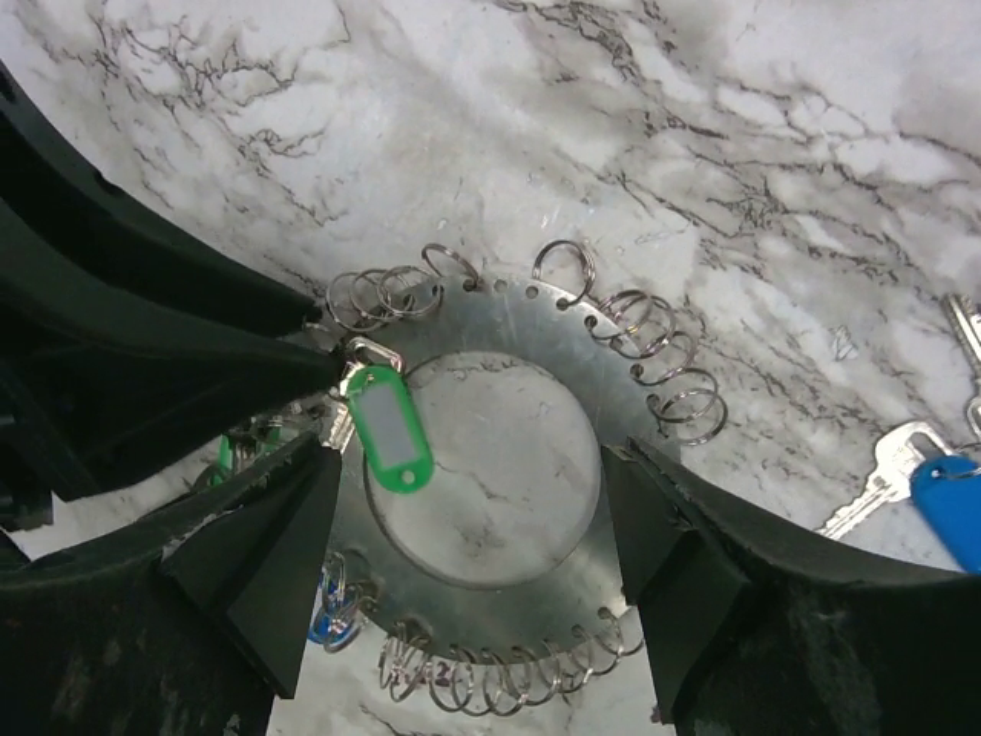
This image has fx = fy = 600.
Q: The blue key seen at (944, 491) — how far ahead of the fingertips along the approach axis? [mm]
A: 11
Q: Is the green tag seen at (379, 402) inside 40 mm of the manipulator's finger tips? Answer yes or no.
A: no
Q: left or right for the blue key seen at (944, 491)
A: right
